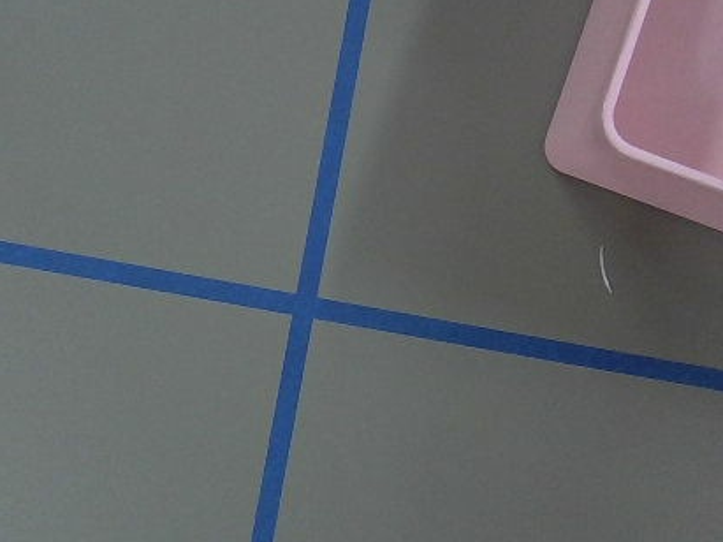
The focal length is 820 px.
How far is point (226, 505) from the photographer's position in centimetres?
37.7

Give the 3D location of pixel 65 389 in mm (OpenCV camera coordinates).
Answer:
(-134, 54, 370)

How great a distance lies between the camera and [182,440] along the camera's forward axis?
37.5 centimetres

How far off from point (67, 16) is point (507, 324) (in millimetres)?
248

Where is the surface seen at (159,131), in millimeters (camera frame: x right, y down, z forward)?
(-93, -64, 371)

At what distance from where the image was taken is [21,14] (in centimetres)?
36.5

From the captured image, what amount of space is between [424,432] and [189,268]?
133mm

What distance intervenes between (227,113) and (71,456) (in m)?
0.172

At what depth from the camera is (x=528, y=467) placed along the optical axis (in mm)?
389

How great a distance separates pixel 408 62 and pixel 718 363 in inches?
8.06

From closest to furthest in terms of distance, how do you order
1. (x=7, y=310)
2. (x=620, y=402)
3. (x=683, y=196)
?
(x=683, y=196), (x=7, y=310), (x=620, y=402)

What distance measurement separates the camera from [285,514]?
0.379 meters

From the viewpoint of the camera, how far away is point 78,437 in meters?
0.370

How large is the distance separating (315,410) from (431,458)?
58 mm

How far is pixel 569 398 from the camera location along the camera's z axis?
39.0cm

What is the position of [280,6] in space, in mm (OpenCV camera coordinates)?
(-38, -123, 375)

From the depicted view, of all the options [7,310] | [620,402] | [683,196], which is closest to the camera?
[683,196]

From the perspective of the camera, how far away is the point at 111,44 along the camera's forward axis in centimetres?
36.8

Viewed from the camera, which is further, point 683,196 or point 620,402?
point 620,402

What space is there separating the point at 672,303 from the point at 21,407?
0.306 meters

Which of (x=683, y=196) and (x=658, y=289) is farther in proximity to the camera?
(x=658, y=289)

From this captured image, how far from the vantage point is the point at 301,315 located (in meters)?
0.379
